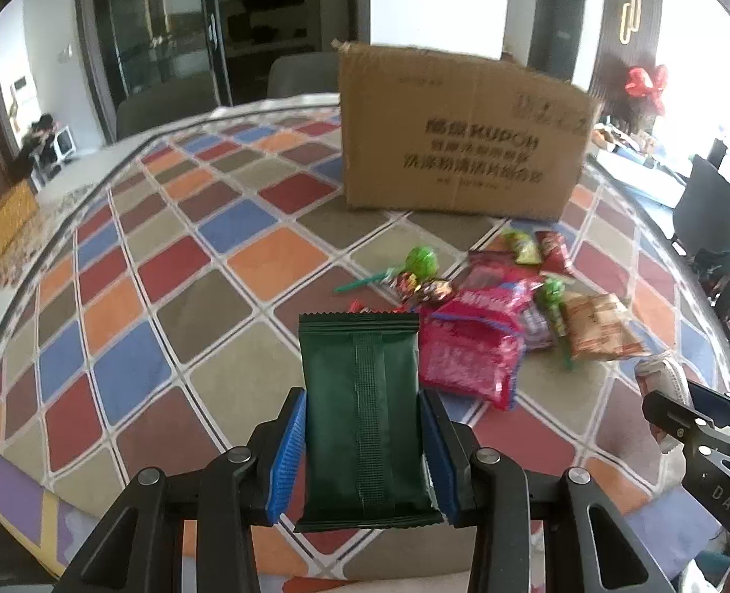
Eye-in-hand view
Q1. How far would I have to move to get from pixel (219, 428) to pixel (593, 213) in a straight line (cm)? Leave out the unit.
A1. 46.2

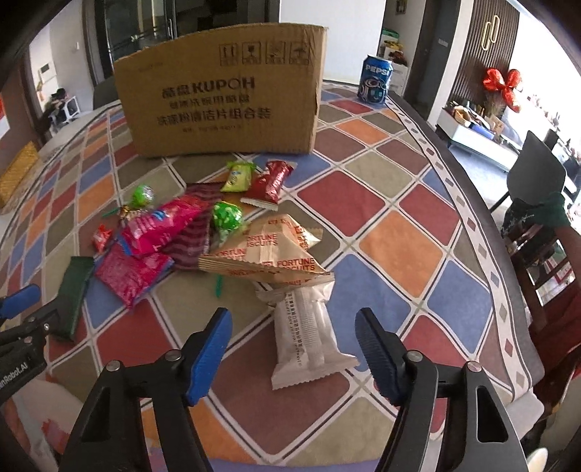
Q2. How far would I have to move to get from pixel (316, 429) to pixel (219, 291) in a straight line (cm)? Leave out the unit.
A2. 11.4

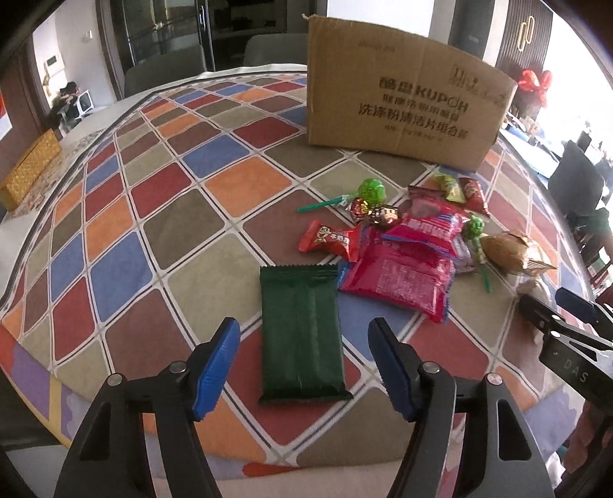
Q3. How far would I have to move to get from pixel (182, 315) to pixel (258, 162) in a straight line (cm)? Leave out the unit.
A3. 17.1

